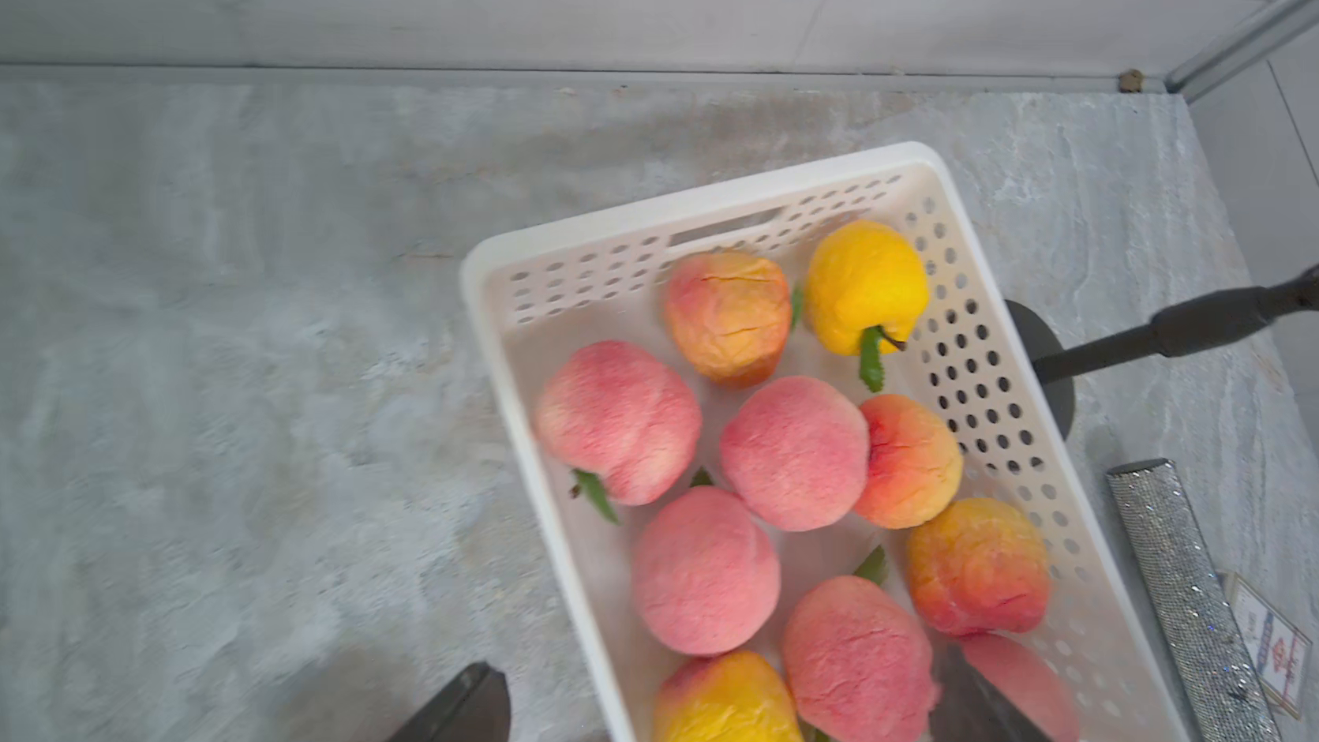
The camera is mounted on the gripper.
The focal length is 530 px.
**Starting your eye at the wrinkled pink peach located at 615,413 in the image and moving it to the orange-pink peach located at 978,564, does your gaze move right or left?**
right

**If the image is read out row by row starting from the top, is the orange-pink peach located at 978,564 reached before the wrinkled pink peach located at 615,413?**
no

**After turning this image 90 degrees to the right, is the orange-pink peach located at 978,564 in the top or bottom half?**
bottom

